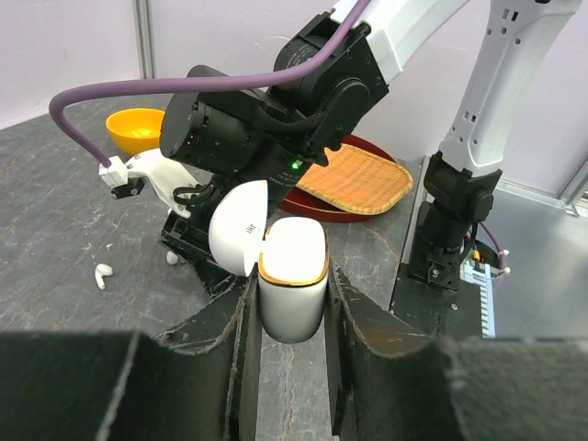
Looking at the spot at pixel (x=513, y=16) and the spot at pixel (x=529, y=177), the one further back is the spot at pixel (x=529, y=177).
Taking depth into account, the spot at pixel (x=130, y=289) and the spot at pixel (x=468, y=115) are 439 millimeters apart.
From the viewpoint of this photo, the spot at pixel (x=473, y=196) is 453 millimeters away.
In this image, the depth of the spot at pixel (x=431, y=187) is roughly 492 millimeters.
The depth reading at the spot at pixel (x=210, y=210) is 319 millimeters.
